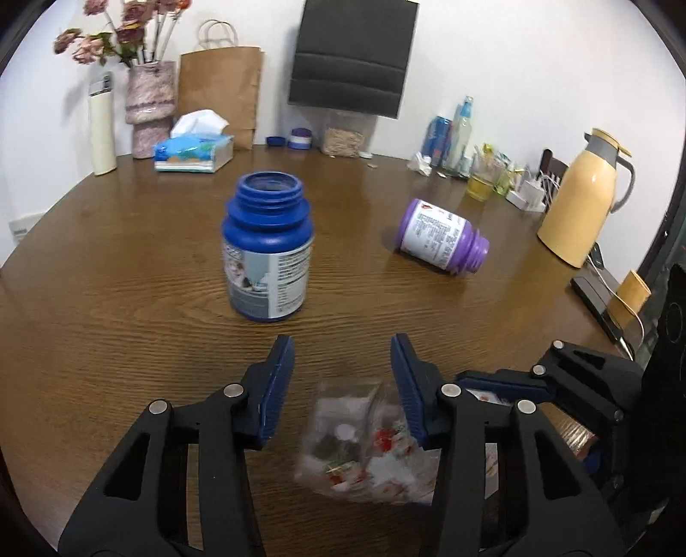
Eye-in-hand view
Question: Please report the distance between the lens and the point at column 406, row 285. I need it in cm.
Answer: Roughly 25.9 cm from the viewpoint.

Question: Please report the distance between the lens and the point at column 450, row 457. I need it in cm.
Answer: 4.9 cm from the camera.

Question: Tell me whether the point at column 266, row 373 is closer to the camera than the point at column 351, row 415.
Answer: Yes

